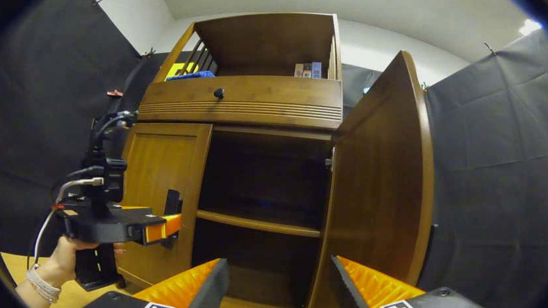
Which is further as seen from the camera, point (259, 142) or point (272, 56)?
point (272, 56)

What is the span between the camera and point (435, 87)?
0.841 m

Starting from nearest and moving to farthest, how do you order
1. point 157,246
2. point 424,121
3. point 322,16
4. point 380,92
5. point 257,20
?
point 424,121 < point 380,92 < point 157,246 < point 322,16 < point 257,20

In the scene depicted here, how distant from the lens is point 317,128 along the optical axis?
0.414m

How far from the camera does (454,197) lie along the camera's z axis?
62.2 centimetres

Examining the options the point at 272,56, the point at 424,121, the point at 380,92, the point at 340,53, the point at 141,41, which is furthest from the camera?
the point at 141,41

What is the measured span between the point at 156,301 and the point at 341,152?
12.86 inches

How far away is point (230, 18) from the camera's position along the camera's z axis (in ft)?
2.146

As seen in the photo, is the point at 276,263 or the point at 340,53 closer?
the point at 340,53

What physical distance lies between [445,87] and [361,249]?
1.104 m

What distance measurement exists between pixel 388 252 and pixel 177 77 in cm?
68.9

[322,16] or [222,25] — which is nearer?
[322,16]

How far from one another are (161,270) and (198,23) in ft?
3.226

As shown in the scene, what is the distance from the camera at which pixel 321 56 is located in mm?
789

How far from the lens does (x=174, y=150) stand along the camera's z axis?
44.9 centimetres

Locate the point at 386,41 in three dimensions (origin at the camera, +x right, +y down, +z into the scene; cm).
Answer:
(107.4, -126.1, 154.4)

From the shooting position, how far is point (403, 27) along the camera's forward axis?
1.505 m

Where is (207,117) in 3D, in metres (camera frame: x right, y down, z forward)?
(-0.152, -0.095, 0.458)

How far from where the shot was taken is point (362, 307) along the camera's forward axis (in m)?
0.067

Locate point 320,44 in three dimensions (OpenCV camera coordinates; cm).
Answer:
(18.2, -50.2, 72.5)

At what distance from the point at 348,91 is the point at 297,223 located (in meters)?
0.824

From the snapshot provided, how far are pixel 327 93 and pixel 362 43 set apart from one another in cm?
161.8

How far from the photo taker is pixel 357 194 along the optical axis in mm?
232
